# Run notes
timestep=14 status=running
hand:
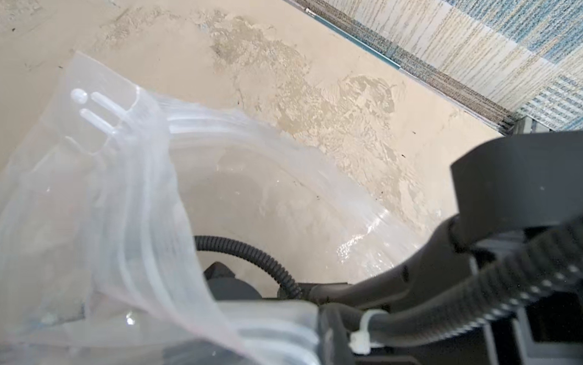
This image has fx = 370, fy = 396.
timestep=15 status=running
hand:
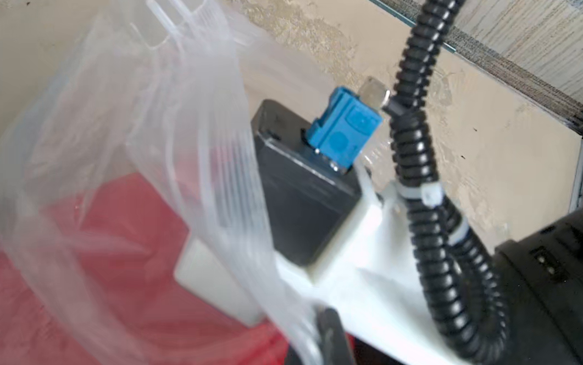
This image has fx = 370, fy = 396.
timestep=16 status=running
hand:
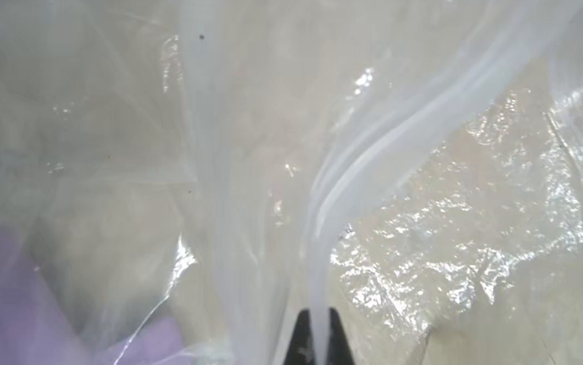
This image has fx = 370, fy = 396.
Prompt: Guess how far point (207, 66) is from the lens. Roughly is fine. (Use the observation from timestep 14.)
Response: 19 inches

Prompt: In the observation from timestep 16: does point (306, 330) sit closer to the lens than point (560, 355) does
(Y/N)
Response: Y

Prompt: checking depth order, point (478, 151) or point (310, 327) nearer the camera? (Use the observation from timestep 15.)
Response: point (310, 327)

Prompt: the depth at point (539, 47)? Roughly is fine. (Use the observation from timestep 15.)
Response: 17 inches

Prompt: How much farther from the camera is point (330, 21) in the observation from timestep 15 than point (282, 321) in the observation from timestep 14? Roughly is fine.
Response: 14 inches

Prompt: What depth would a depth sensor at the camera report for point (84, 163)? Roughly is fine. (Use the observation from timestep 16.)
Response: 10 inches

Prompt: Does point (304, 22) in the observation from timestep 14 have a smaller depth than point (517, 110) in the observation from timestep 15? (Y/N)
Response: N

